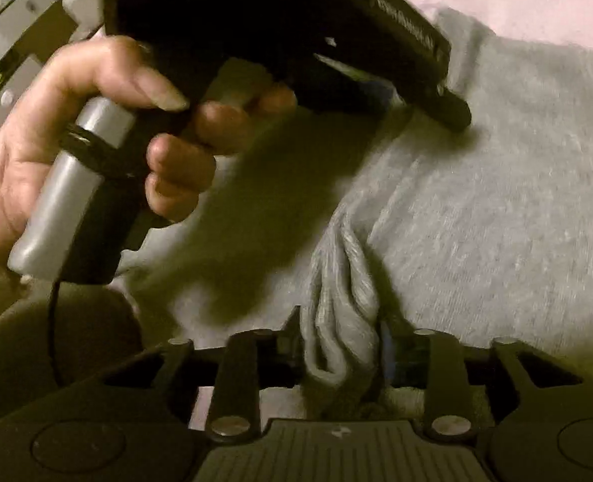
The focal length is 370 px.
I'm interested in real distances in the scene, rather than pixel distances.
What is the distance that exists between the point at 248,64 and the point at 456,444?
0.498 feet

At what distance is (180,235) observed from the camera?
24.3cm

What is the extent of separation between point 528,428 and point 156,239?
24.7 cm

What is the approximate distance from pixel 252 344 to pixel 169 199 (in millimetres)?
78

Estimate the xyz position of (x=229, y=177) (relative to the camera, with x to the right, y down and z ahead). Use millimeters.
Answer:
(-45, -41, 242)

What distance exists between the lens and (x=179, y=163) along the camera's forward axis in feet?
0.453

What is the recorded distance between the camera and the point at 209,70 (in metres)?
0.138

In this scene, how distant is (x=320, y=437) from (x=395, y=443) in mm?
12

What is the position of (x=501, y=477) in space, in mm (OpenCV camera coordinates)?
(29, 36, 41)

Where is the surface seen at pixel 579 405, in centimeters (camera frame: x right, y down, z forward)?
(5.2, 3.2, 5.0)

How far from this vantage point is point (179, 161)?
0.138m

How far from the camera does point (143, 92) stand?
0.120m

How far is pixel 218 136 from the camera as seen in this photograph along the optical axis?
144 millimetres

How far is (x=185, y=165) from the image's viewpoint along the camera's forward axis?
14.0 cm

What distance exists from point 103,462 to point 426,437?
0.053m

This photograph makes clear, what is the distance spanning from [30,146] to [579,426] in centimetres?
21.4

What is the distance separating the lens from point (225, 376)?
0.074m

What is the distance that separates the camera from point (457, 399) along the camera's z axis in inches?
2.41
